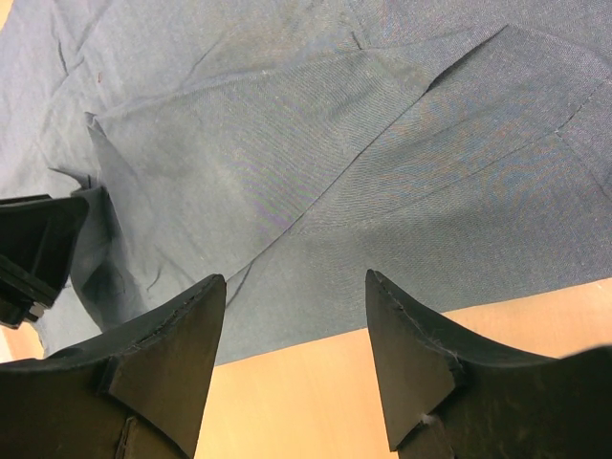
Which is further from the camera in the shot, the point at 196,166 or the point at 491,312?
the point at 196,166

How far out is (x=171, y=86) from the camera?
0.819 ft

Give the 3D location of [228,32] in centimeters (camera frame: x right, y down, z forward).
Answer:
(-4.6, -11.5, 21.7)

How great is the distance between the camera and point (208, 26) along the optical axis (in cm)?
22.2

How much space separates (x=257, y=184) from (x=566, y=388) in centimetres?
20.3

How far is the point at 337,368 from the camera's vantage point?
23.6cm

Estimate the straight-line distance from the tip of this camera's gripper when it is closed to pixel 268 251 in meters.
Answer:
0.090

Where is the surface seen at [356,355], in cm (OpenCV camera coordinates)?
(2.9, 7.4, 22.6)

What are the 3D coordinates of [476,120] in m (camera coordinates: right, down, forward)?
(0.072, -0.048, 0.160)

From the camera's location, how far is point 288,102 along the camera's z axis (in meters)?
0.206

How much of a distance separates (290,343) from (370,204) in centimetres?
11.1

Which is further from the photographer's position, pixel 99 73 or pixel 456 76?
pixel 99 73

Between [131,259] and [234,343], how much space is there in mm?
118

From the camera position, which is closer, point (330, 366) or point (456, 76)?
point (456, 76)

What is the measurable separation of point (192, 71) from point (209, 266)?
0.422ft

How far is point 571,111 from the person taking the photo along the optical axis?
14.2 cm

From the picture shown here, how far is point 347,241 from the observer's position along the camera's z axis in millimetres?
207

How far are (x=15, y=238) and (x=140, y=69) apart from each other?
0.447 feet

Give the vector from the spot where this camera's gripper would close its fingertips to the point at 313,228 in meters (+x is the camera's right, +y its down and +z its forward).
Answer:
(0.008, -0.022, 0.068)

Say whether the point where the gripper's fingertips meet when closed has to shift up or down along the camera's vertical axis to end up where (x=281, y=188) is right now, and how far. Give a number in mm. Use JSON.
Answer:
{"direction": "up", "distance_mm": 45}

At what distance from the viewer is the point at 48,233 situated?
23.6 centimetres

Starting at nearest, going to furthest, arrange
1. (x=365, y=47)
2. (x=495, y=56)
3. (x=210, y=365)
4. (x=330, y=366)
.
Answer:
1. (x=210, y=365)
2. (x=495, y=56)
3. (x=365, y=47)
4. (x=330, y=366)

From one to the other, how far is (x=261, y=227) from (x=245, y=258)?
0.089ft

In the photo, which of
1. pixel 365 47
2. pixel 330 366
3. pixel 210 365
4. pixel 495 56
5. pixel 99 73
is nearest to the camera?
pixel 210 365

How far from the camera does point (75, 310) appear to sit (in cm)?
39.9

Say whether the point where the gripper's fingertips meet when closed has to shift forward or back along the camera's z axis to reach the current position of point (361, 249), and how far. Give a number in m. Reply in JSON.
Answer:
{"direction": "forward", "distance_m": 0.055}

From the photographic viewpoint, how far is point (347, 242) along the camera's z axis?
0.681 ft
